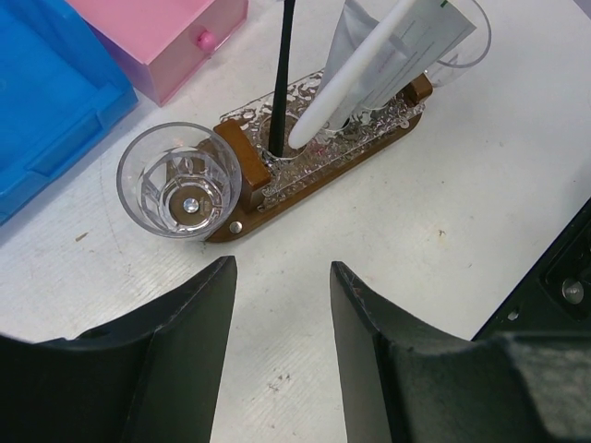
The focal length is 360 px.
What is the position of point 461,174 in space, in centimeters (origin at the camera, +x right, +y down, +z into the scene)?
(20.1, -6.1, 43.2)

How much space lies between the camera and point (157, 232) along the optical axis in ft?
0.791

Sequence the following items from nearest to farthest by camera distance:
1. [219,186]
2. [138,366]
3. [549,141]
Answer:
1. [138,366]
2. [219,186]
3. [549,141]

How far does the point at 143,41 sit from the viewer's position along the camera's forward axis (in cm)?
38.0

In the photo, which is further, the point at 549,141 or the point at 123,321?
the point at 549,141

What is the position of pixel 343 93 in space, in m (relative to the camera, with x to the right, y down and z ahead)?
(0.030, -0.078, 0.214)

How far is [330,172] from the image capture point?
36.4 cm

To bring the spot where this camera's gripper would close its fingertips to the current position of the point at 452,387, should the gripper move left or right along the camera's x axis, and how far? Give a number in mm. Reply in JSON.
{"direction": "right", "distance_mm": 23}

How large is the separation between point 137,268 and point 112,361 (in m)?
0.316

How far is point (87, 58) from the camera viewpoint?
12.21 inches

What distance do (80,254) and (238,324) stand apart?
0.530 ft

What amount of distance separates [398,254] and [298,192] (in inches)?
5.28

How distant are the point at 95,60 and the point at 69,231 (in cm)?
15.5

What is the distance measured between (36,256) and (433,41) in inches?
14.67

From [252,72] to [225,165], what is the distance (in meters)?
0.176

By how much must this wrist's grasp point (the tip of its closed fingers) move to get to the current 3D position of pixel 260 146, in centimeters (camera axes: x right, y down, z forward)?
(-2.1, -8.0, 14.0)

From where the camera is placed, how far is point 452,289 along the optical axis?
40.3cm

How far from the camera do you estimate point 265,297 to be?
361 mm

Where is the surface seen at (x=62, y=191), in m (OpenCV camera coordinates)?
(-0.220, -0.033, 0.342)

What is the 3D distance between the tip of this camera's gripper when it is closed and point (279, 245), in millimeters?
225

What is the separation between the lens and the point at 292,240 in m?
0.377

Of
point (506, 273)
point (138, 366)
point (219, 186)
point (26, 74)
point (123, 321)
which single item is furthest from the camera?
point (506, 273)

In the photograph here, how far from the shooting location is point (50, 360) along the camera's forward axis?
0.143 feet

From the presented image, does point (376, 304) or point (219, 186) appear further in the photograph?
point (219, 186)

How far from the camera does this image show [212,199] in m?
0.335

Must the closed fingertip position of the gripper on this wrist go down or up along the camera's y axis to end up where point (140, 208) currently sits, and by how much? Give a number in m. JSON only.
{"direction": "up", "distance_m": 0.030}
